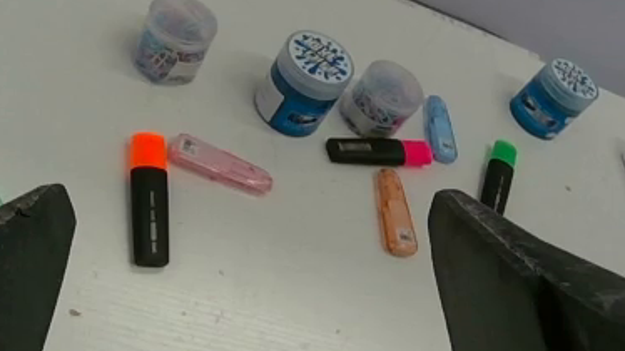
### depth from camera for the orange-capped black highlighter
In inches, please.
18.6 in

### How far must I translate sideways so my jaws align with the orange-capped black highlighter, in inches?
left by 3.3 in

